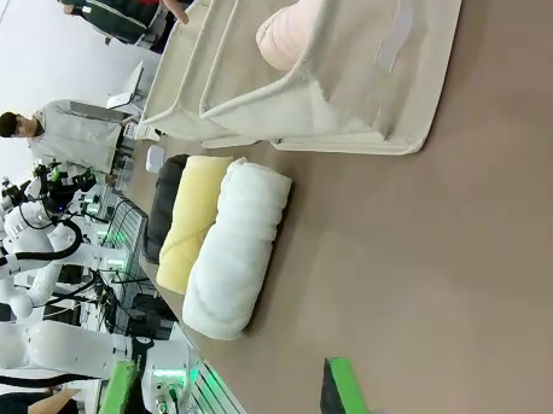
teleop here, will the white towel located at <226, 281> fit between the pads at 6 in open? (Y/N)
Y

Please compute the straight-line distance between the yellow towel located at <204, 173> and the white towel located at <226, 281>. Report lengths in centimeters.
22

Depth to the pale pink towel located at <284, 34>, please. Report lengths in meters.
0.44

